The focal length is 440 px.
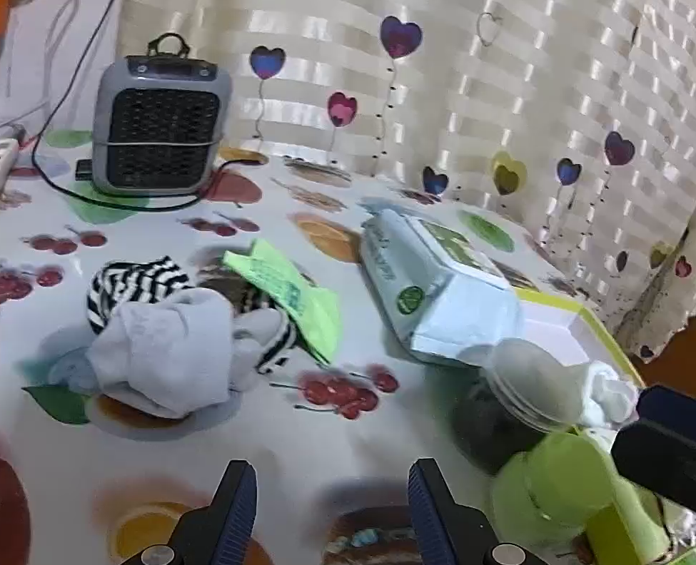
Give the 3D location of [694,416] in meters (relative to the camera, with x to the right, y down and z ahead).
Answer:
(0.136, 0.045, 0.126)

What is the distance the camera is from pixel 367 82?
0.59 meters

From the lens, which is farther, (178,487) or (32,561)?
(178,487)

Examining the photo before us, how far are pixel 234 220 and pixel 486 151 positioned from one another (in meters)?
0.47

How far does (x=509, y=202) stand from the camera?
0.74 metres

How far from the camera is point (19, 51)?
0.45 metres

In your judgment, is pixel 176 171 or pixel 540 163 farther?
pixel 540 163

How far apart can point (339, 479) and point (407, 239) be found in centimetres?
19.5

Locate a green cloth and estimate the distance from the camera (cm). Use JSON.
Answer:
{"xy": [293, 294], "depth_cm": 26.2}

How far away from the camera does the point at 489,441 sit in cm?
24.1

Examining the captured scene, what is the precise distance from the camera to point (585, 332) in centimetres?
42.9

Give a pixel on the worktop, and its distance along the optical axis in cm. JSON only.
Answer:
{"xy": [161, 457], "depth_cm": 18.7}

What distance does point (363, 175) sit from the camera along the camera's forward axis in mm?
624

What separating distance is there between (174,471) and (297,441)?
0.07 meters

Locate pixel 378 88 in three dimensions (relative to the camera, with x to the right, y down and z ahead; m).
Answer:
(0.046, -0.287, 0.604)

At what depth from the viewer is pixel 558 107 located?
0.61 metres

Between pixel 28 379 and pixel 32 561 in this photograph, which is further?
pixel 28 379

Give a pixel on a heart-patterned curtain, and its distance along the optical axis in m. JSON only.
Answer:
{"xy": [475, 51], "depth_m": 0.553}

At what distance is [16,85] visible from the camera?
481 millimetres

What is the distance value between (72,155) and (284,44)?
292 millimetres
